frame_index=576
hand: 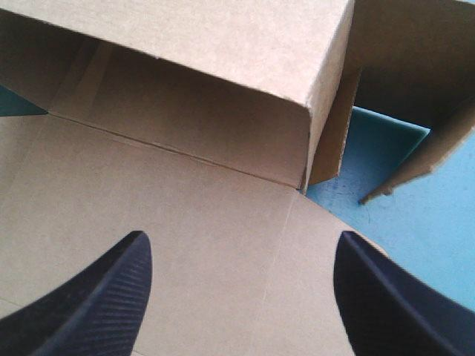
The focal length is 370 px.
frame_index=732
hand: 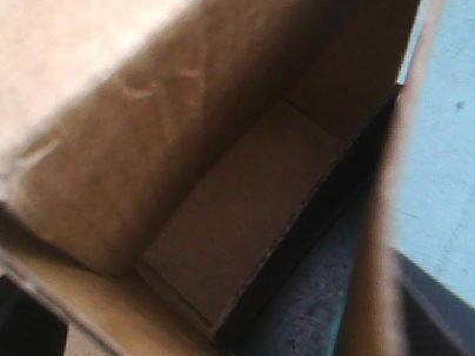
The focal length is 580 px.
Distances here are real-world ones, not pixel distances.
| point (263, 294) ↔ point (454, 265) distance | 75 mm. |
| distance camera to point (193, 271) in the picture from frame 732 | 239 mm. |
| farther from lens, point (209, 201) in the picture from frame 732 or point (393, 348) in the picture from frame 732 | Point (209, 201) in the picture from frame 732. |
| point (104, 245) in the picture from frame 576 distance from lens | 346 mm. |
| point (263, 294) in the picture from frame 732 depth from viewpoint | 234 mm. |
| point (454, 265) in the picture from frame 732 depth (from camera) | 234 mm. |
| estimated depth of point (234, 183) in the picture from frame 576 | 354 mm. |
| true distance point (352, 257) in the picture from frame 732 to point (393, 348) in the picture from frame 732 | 133 mm. |
